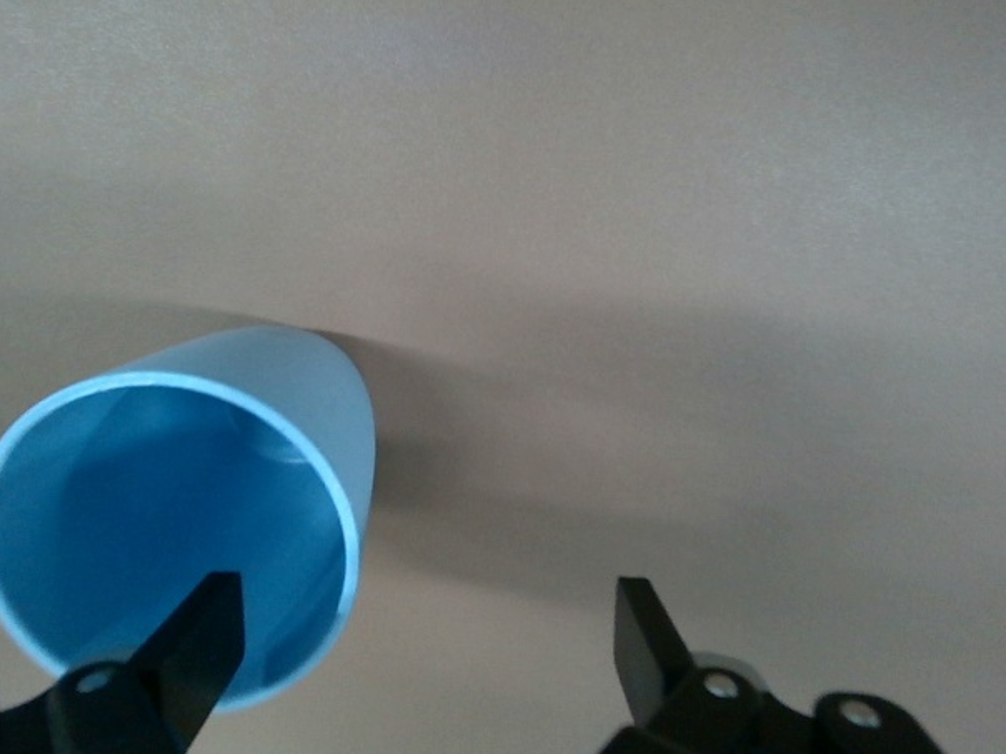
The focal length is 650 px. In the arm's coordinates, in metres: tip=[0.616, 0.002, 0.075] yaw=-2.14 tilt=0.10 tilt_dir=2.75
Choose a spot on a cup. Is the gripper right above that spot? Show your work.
Cup: at (182, 513)
Going straight down, the gripper lands at: (441, 480)
Offset right in the image ≈ -0.076 m
Offset up in the image ≈ 0.008 m, after correcting for the viewing angle (in raw pixels, the point is below the landing spot)
Image right, in the arm's axes = (cos(yaw), sin(yaw)) = (cos(-2.14), sin(-2.14)) = (-0.539, -0.842)
Image up, in the arm's axes = (-sin(yaw), cos(yaw)) = (0.842, -0.539)
Move = offset right × image right + offset up × image up = -0.076 × (-0.539, -0.842) + 0.008 × (0.842, -0.539) = (0.048, 0.060) m
Goal = tip + move = (0.616, 0.002) + (0.048, 0.060) = (0.664, 0.062) m
Distance to move = √(0.048² + 0.060²) = 0.077 m
Lined up (within 0.02 m)? 0.077 ≥ 0.02, so no
